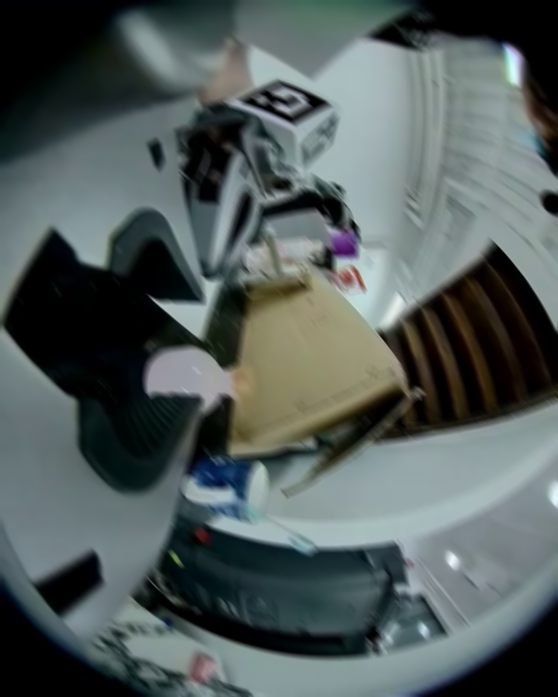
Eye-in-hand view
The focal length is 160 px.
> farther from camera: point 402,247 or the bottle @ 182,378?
Point 402,247
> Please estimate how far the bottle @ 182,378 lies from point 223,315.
19.4 centimeters
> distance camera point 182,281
6.8 centimeters
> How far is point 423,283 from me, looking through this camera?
181.6 centimeters
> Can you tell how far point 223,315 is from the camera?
31.3 centimeters
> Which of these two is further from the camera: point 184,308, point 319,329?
Point 319,329
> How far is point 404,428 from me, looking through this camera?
142.2 centimeters
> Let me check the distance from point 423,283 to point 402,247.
73.7 centimeters
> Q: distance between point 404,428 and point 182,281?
211.1 centimeters
